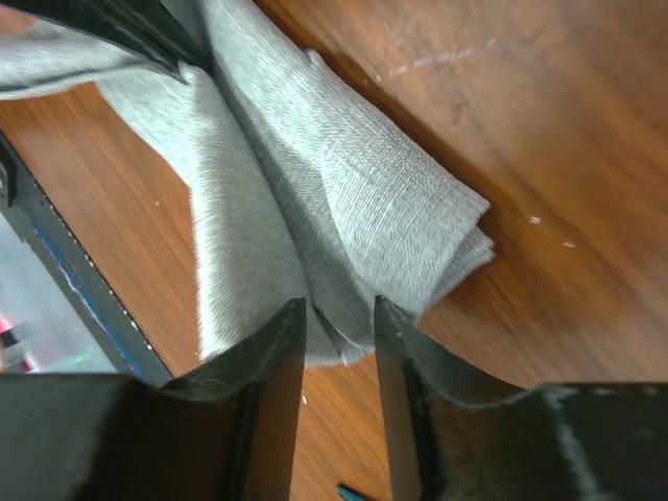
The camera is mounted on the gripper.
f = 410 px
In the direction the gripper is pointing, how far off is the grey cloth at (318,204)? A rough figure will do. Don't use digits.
twenty-nine millimetres

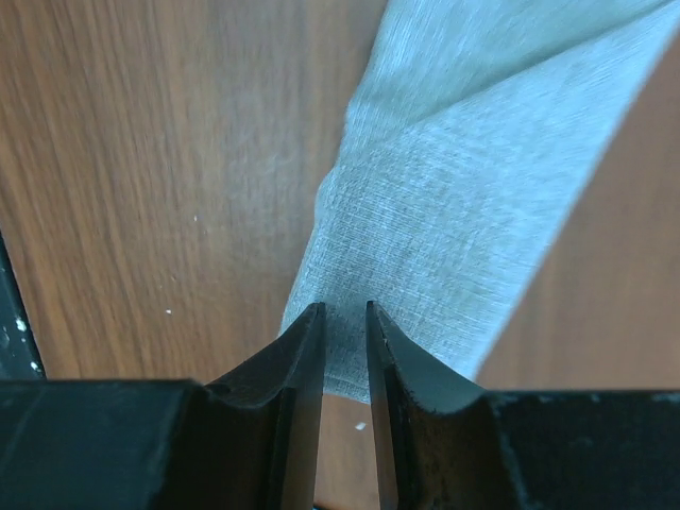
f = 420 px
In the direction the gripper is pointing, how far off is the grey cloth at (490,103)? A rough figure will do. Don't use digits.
forty-nine millimetres

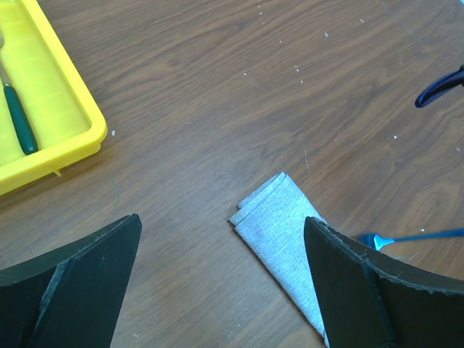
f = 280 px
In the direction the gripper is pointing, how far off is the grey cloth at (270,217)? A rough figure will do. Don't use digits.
ninety-three millimetres

